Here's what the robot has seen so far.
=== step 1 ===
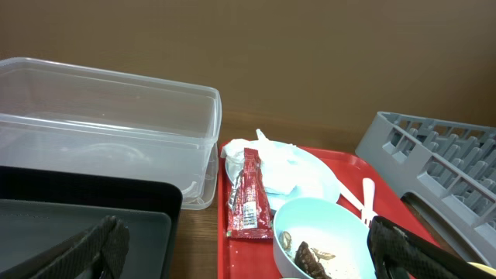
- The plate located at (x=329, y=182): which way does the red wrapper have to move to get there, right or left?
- right
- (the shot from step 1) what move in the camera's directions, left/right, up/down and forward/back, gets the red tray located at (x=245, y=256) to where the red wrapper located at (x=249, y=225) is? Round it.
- right by 0.00 m, up by 0.03 m, forward by 0.02 m
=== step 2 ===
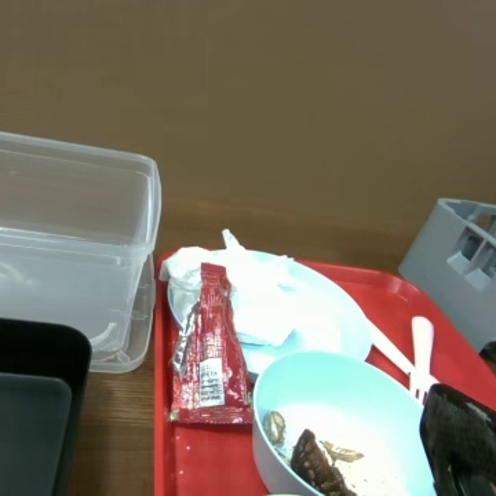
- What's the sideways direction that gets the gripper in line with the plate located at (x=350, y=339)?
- right
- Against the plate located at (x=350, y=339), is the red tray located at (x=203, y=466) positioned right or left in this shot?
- left
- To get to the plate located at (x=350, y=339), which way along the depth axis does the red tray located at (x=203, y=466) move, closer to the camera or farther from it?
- farther
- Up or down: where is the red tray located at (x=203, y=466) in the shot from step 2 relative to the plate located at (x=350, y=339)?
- down
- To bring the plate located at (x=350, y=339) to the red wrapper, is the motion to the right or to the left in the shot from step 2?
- left
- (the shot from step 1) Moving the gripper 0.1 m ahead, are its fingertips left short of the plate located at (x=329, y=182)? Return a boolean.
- true
